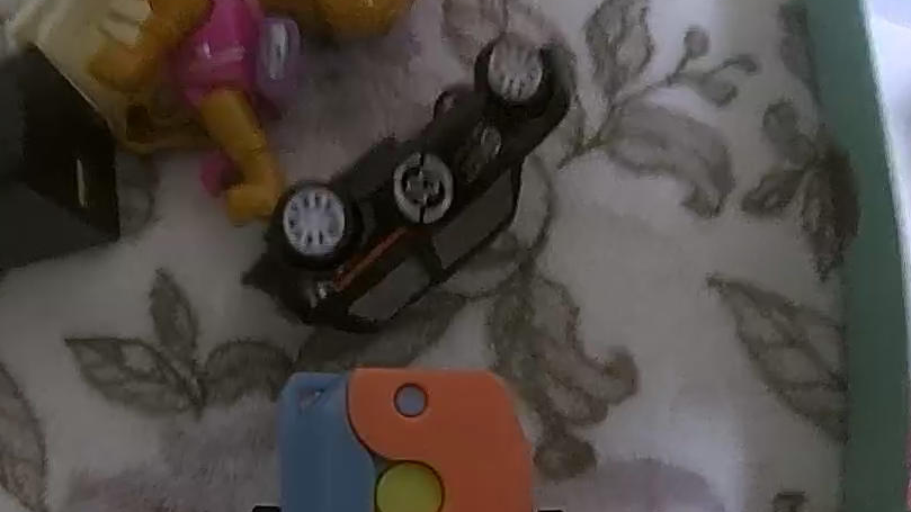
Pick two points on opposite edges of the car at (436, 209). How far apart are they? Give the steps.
True size ≈ 2.5 cm
Edge pixels: (383, 139), (472, 255)
Size in the image = √((472 - 383)² + (255 - 139)²) = 146 px
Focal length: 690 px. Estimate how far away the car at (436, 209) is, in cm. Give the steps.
Depth = focal length · true size / size in the image = 690 · 2.5 / 146 = 11.8 cm
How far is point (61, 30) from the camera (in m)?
0.113
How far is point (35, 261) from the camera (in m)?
0.138
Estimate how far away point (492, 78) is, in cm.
11.0
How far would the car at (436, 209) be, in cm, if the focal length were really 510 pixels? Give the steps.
Depth = focal length · true size / size in the image = 510 · 2.5 / 146 = 8.7 cm
